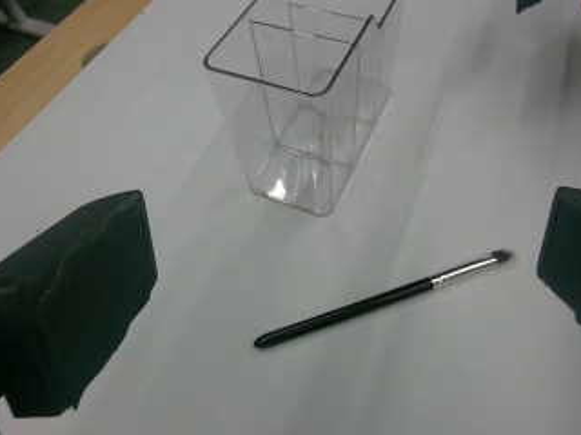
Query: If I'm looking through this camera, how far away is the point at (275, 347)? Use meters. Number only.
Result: 0.215
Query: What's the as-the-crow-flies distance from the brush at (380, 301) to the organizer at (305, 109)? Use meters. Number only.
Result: 0.112
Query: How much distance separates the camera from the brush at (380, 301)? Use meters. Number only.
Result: 0.217
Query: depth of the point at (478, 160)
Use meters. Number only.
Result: 0.260
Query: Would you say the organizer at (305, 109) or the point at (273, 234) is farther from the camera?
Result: point at (273, 234)
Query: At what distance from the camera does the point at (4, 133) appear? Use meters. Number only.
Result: 0.345
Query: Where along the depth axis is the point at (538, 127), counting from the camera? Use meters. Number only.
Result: 0.269
